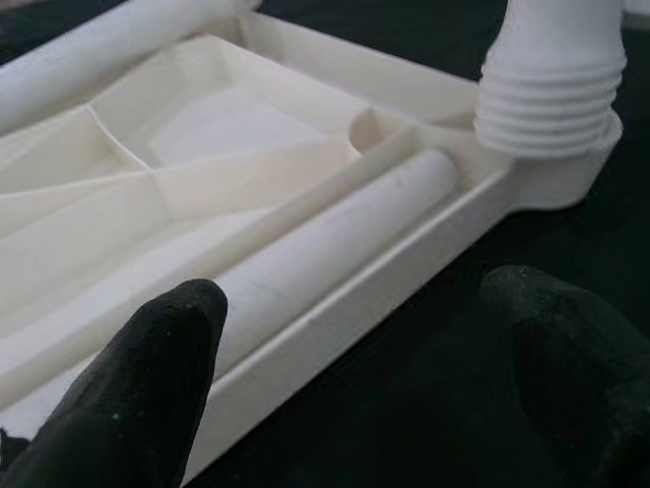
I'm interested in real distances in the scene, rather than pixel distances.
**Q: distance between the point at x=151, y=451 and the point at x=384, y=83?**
About 26.2 cm

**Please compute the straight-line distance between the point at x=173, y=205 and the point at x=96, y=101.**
About 11.5 cm

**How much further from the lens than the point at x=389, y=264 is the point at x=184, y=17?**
About 14.9 cm

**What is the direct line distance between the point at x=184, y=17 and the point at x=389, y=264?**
About 26.2 cm

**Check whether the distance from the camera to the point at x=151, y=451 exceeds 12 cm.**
No

